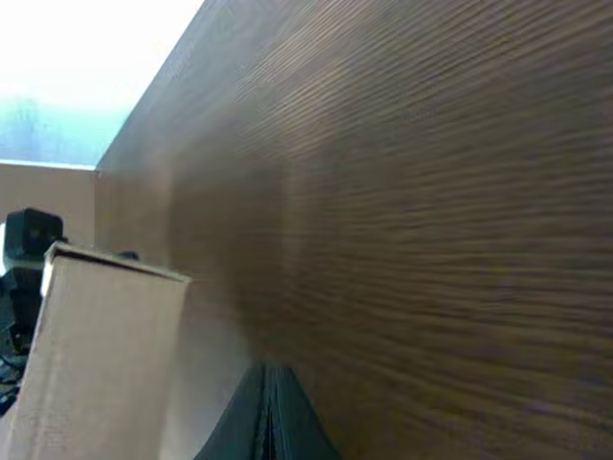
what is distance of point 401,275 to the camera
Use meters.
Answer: 0.147 meters.
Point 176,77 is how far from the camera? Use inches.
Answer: 14.6 inches.
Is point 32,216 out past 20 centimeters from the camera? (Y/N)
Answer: Y.
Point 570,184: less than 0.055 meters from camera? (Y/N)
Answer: N.
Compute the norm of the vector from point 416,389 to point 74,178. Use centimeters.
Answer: 91.5 centimeters.
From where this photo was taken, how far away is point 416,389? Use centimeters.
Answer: 14.1 centimeters.
